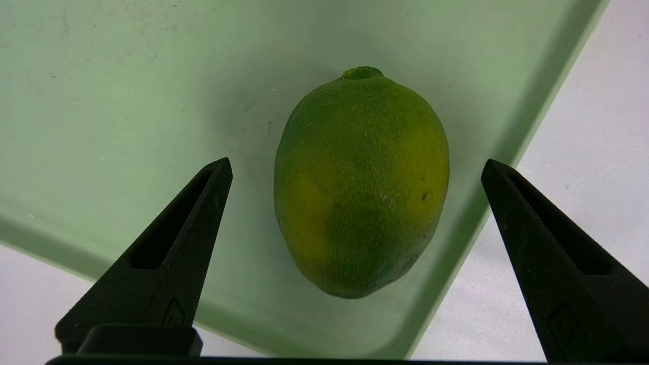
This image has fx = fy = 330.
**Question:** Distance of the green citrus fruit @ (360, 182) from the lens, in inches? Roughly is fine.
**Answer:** 4 in

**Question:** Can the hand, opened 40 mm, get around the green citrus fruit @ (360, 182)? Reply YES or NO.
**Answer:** NO

